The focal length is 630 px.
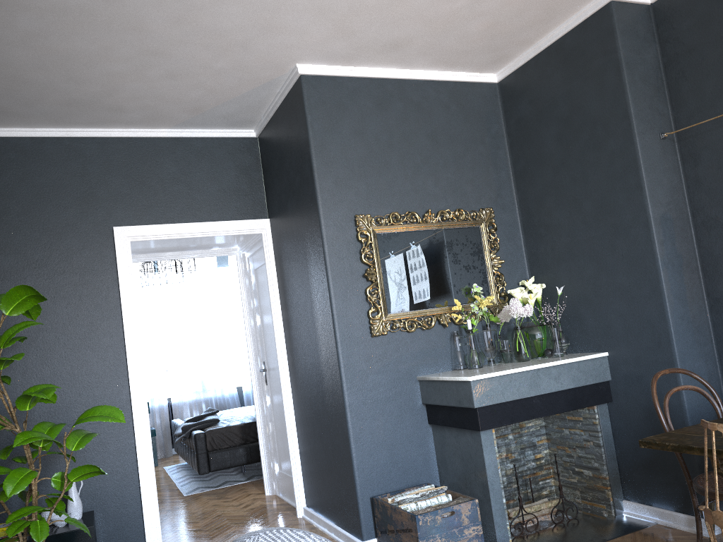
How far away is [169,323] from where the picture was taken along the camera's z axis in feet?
29.2

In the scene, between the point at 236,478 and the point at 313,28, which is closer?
the point at 313,28

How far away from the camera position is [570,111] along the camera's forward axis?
3897 millimetres

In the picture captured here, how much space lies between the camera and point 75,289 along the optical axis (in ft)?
14.1

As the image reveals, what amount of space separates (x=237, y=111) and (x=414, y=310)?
1.95m

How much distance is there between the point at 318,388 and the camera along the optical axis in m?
4.18

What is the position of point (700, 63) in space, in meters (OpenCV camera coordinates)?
(1.84, -1.18, 3.40)

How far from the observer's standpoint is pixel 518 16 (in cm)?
368

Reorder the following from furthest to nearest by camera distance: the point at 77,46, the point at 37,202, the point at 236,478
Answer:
the point at 236,478 → the point at 37,202 → the point at 77,46

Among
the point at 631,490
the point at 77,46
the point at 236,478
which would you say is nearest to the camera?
the point at 77,46

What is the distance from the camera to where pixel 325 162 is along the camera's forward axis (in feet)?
12.8

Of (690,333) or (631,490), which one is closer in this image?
(690,333)

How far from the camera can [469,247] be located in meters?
4.22

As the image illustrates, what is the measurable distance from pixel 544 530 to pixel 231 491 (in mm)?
3251

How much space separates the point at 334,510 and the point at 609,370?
196cm

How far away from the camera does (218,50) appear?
11.8 feet

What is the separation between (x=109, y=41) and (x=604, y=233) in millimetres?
2988

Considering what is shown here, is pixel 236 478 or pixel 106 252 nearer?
pixel 106 252

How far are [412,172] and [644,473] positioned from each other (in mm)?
2311

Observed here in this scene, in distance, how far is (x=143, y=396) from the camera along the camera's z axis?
436cm

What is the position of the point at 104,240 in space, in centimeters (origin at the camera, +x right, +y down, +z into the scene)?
(-181, -29, 442)

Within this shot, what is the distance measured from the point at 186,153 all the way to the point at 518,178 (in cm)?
247

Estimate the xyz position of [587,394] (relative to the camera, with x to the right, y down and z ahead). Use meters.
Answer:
(1.35, 0.68, 3.73)
